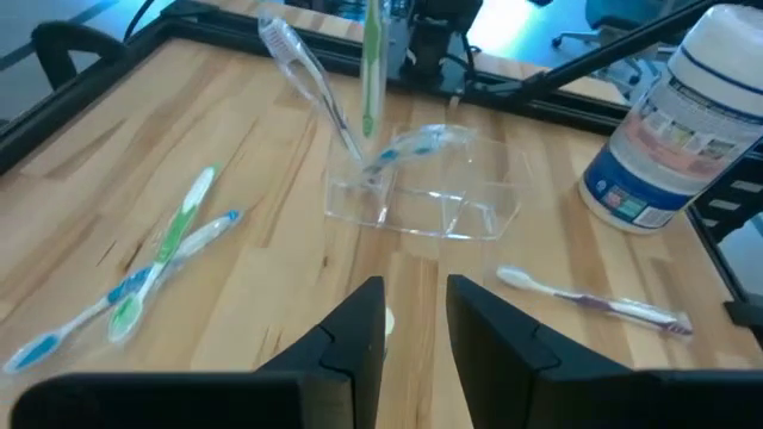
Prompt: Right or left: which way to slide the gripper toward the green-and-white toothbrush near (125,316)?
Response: left

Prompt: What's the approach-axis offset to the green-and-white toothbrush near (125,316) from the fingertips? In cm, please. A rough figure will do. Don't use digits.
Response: twelve centimetres

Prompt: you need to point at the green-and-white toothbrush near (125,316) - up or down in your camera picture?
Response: down

